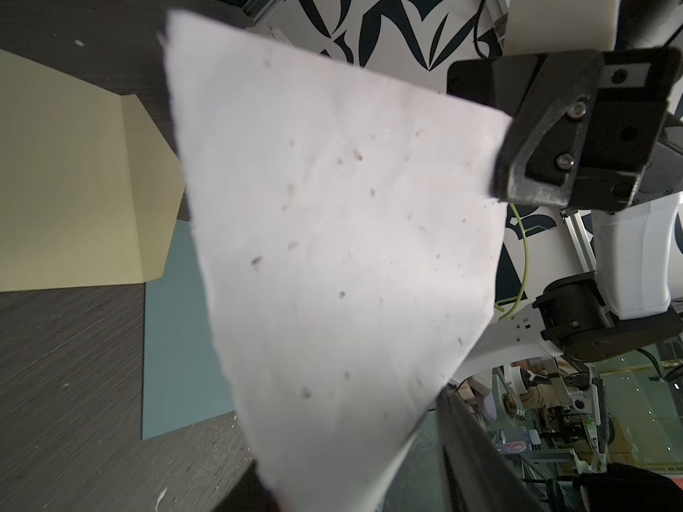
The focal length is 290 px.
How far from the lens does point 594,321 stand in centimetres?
33.2

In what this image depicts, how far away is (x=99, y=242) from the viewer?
313 mm

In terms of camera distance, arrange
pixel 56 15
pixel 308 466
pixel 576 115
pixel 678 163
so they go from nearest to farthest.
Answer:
1. pixel 308 466
2. pixel 576 115
3. pixel 678 163
4. pixel 56 15

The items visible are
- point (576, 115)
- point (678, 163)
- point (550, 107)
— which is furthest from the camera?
point (678, 163)

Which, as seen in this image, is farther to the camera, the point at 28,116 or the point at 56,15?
the point at 56,15

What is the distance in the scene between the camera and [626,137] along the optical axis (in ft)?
0.397

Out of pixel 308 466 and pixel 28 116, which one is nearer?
pixel 308 466

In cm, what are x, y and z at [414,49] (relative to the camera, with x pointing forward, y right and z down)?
(60.8, 16.1, -42.2)

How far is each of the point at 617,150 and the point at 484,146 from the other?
0.100m

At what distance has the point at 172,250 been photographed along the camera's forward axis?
0.367m

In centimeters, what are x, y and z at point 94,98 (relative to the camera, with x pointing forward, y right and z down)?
(35.1, -27.3, -16.5)

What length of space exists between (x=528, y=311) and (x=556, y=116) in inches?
15.26

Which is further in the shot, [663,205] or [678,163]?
[663,205]

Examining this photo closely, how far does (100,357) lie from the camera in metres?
0.290

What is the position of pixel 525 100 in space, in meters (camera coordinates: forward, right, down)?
(0.095, 0.065, -0.051)

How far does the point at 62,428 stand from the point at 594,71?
15.88 inches

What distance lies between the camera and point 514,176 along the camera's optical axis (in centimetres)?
8.6

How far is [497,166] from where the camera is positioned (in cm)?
8.4

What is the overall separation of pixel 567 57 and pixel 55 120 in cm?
42.9

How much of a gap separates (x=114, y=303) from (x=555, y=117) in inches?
14.75

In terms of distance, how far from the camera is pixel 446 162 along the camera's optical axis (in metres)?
0.071

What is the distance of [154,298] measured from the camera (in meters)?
0.337

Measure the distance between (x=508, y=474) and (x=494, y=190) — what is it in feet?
0.225
